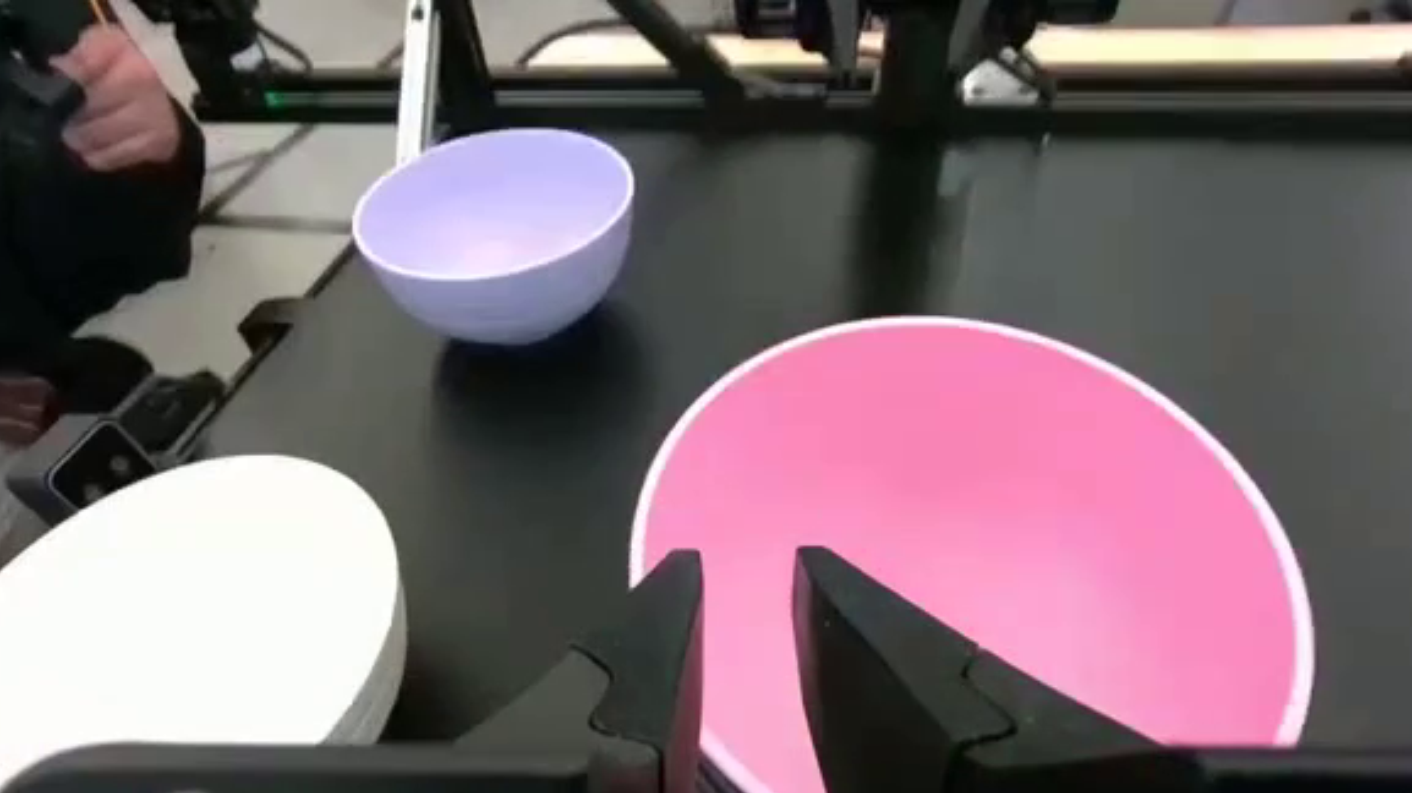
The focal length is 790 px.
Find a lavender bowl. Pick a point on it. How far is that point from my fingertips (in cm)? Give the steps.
Where the fingertips would meet: pixel (744, 582), depth ≈ 10.9 cm
Lavender bowl: pixel (488, 228), depth ≈ 46.7 cm
Ahead = object depth - fingertip depth = 46.7 - 10.9 = 35.8 cm
Right of the fingertips ≈ -11.6 cm
Down from the fingertips ≈ -14.8 cm
Distance = √(ahead² + right² + down²) = √(35.8² + (-11.6)² + (-14.8)²) = 40.4 cm
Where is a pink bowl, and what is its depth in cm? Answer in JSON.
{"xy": [936, 444], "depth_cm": 24.2}
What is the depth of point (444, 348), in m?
0.453
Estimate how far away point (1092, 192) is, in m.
0.493
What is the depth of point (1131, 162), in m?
0.513
